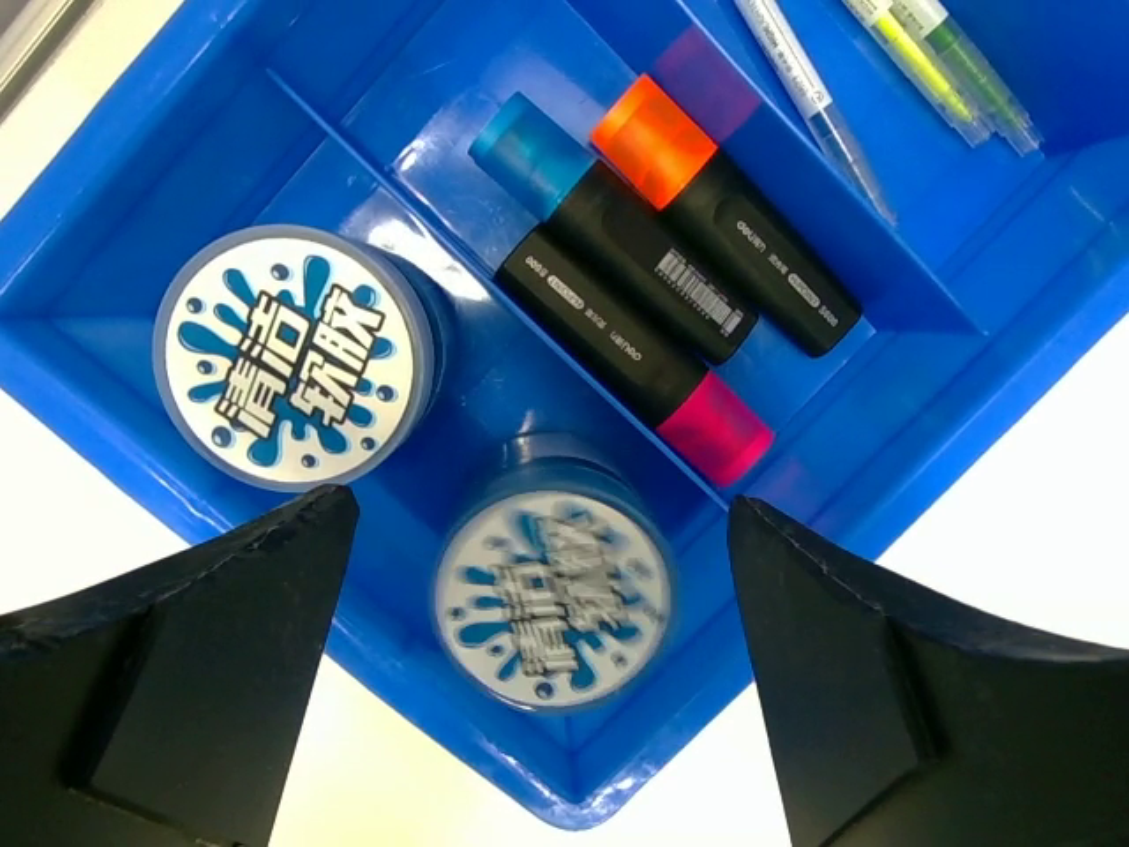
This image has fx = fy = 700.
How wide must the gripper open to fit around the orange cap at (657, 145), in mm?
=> 33mm
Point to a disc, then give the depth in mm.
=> (553, 600), 178mm
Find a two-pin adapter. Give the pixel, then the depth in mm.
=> can't see any two-pin adapter
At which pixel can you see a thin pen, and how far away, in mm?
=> (821, 115), 223mm
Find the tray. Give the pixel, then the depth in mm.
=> (177, 106), 148mm
